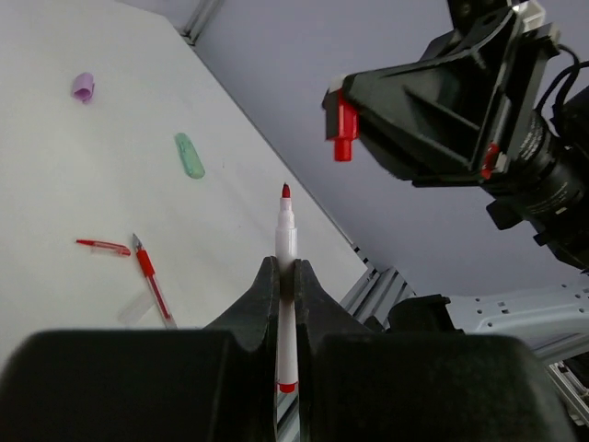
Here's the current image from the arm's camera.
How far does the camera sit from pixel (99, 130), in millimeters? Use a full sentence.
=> Pixel (99, 130) sits 456 mm from the camera.
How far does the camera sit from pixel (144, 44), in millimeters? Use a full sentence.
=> Pixel (144, 44) sits 655 mm from the camera.
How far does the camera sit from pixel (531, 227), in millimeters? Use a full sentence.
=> Pixel (531, 227) sits 656 mm from the camera.
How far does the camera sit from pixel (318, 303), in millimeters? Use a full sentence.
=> Pixel (318, 303) sits 98 mm from the camera.
